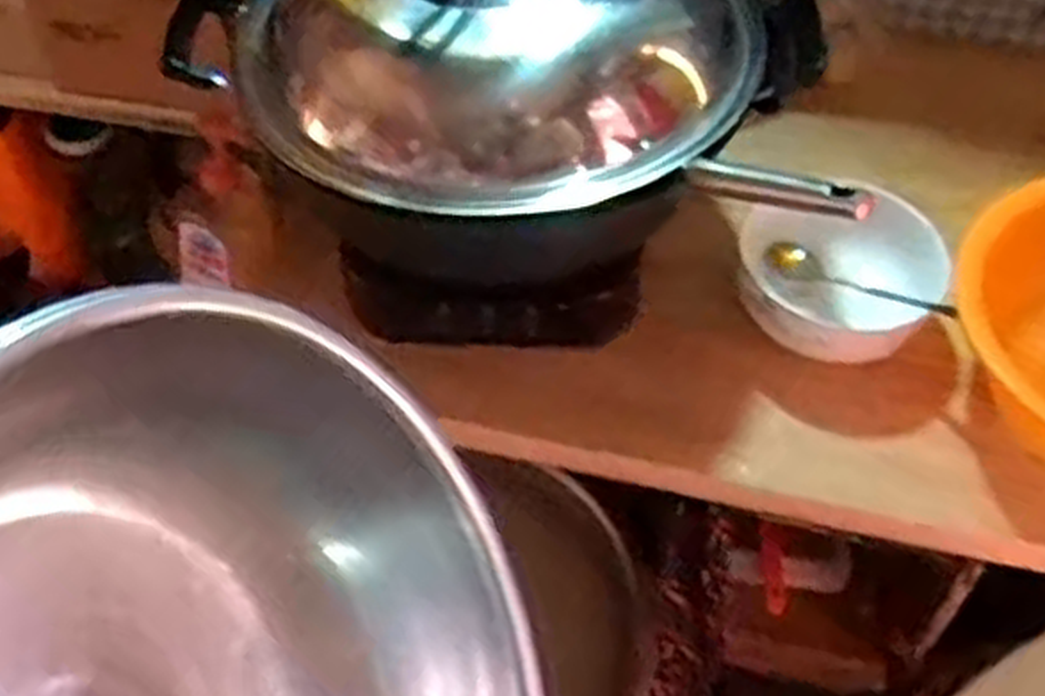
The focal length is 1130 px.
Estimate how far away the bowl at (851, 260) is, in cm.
88.0
